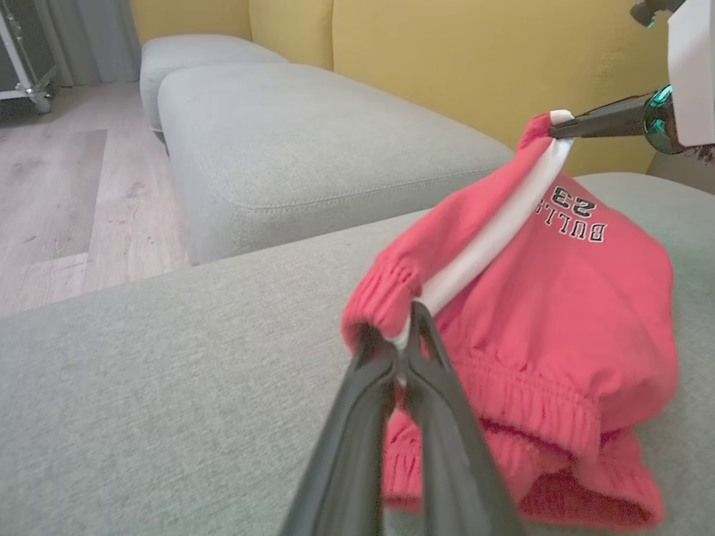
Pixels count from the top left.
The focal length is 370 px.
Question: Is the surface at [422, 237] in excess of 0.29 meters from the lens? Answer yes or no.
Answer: No.

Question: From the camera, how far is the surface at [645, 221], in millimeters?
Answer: 350 millimeters, roughly.

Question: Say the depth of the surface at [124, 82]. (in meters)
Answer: I'd say 2.772 meters.

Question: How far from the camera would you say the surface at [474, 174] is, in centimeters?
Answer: 58.9 centimeters, roughly.

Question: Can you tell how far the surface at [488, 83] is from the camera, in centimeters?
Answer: It's about 75.4 centimeters away.

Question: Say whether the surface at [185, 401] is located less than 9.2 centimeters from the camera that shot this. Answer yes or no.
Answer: No.

